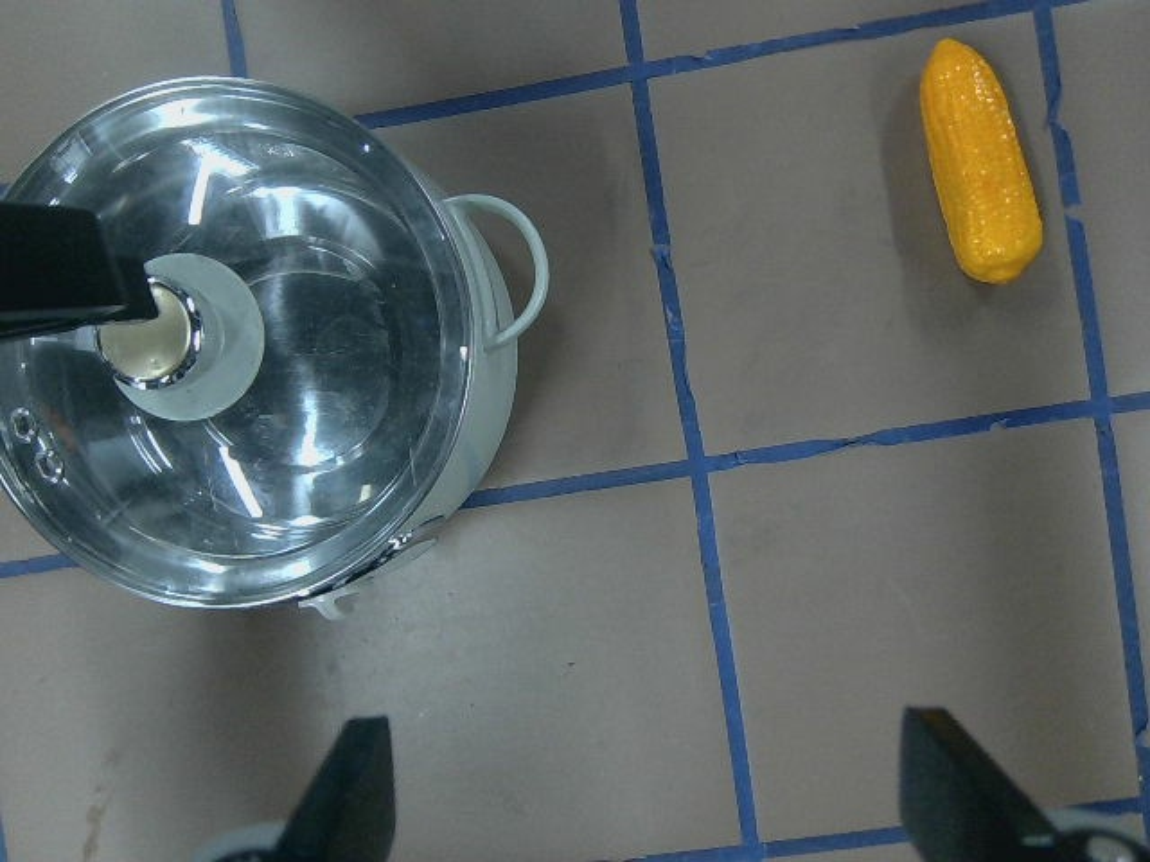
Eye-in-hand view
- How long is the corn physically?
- 5.5 inches
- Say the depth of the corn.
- 17.6 inches
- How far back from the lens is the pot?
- 16.5 inches
